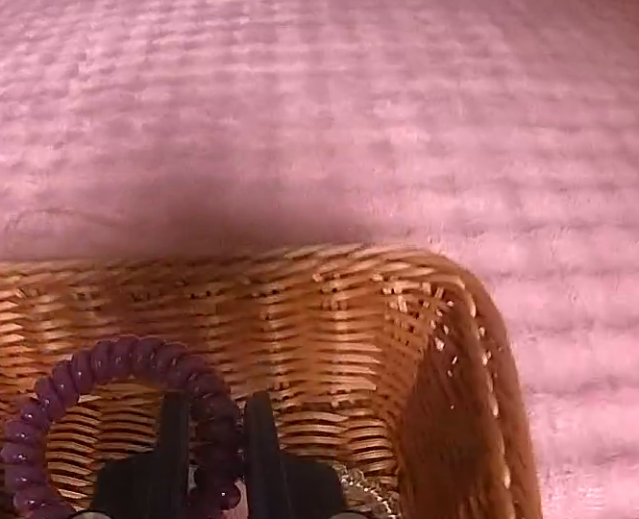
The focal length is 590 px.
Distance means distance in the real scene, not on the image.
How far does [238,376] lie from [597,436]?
0.506 feet

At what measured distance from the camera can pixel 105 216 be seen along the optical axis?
0.327m

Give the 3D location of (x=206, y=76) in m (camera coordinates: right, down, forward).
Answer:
(-0.085, -0.142, 0.439)

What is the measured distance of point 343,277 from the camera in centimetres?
21.5

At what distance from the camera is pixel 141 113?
1.328ft

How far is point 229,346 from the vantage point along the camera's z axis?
0.226 metres

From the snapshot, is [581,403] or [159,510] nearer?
[159,510]

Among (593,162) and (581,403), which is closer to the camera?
(581,403)

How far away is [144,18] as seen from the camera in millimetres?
539

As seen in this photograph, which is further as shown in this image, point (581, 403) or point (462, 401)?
point (581, 403)

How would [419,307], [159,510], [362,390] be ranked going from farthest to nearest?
1. [362,390]
2. [419,307]
3. [159,510]

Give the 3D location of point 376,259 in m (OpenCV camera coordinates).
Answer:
(0.021, 0.000, 0.214)

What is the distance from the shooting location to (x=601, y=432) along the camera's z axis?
22.5cm

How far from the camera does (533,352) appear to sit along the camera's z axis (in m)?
0.256

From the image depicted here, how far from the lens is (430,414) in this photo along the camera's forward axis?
0.203 meters

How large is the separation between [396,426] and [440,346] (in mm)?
39

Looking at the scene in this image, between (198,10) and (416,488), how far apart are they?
0.502 meters

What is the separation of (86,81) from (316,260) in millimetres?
337

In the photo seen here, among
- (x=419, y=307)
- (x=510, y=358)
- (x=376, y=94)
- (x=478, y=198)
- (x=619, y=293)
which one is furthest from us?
(x=376, y=94)

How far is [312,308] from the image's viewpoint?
220 mm

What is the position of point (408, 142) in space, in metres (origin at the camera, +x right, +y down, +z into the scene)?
(0.058, -0.073, 0.369)

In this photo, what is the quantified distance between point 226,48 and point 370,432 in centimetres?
36.4

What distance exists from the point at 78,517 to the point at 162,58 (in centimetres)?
45.7
